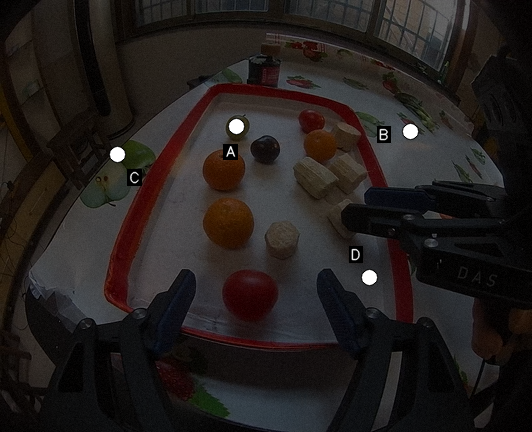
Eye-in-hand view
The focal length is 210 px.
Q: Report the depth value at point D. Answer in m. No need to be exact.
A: ~0.14 metres
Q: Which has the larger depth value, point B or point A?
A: point B
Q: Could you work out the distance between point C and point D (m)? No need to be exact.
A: ~0.27 metres
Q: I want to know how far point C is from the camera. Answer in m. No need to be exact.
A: ~0.17 metres
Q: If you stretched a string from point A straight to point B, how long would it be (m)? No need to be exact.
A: ~0.36 metres
